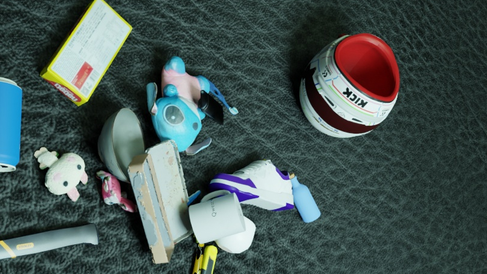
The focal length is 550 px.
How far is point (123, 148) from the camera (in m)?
1.038
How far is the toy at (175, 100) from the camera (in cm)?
115.1
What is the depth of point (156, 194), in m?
1.067
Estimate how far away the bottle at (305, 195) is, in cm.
140.4
